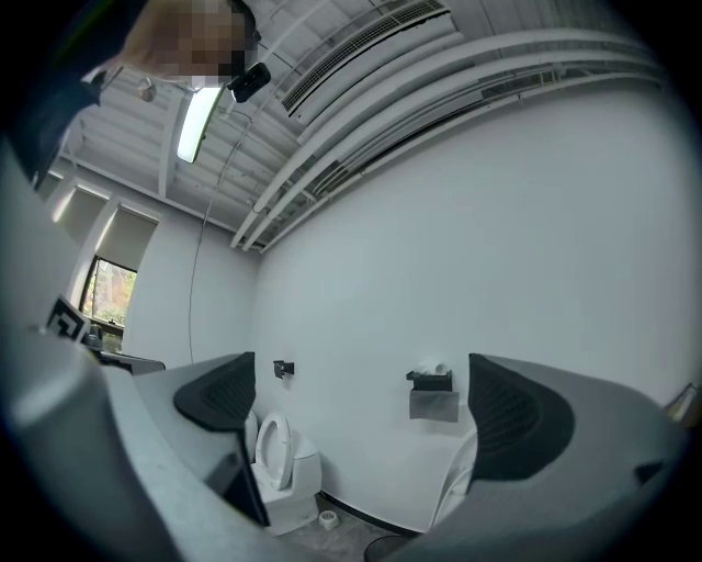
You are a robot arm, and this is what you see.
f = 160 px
Q1. I'd like the distance from the camera to point (409, 167).
A1. approximately 0.999 m

Q2. I'd like the distance from the camera to point (289, 337).
A2. approximately 1.312 m

Q3. I'd like the distance from the camera to point (404, 197).
A3. approximately 0.962 m

Q4. I'd like the distance from the camera to point (430, 200).
A4. approximately 0.837 m

